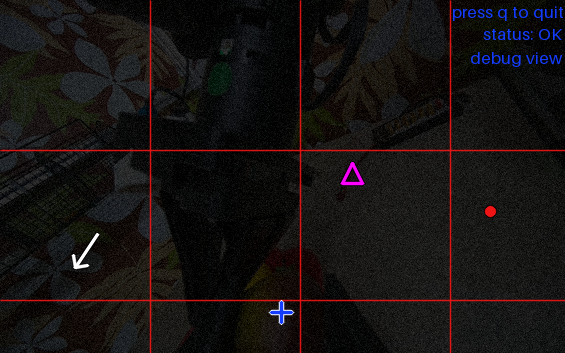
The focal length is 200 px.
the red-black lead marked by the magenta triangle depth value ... 15.7 inches
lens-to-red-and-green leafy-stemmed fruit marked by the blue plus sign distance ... 2.9 inches
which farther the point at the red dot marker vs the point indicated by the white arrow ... the point indicated by the white arrow
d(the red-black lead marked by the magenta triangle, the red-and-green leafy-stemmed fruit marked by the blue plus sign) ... 14.1 inches
